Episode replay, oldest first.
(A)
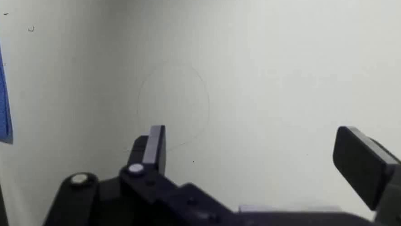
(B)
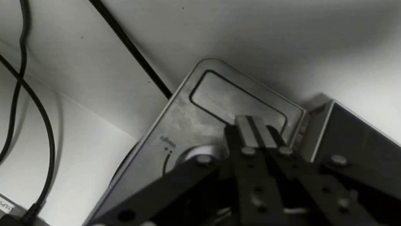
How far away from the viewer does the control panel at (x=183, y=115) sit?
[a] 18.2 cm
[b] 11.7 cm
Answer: [a] 18.2 cm
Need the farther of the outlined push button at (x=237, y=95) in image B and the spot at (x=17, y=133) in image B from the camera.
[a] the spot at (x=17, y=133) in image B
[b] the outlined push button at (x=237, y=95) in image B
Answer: [a] the spot at (x=17, y=133) in image B
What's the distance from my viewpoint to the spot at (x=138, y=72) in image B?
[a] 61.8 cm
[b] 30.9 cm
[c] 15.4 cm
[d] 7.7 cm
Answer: [b] 30.9 cm
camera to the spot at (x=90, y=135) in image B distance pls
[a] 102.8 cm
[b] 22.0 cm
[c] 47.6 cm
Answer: [c] 47.6 cm
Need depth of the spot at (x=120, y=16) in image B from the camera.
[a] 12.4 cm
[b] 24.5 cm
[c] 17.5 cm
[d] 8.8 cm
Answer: [b] 24.5 cm
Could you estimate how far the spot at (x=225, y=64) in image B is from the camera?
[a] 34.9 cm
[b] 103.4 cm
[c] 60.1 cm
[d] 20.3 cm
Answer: [d] 20.3 cm
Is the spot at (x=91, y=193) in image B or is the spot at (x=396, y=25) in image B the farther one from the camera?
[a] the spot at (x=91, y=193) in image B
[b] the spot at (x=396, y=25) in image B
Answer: [a] the spot at (x=91, y=193) in image B
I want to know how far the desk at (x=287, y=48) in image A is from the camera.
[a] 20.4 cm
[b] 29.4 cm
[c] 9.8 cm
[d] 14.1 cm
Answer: [b] 29.4 cm
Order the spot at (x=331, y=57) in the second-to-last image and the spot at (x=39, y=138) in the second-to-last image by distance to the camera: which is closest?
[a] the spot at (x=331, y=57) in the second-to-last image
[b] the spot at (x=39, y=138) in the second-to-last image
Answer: [a] the spot at (x=331, y=57) in the second-to-last image
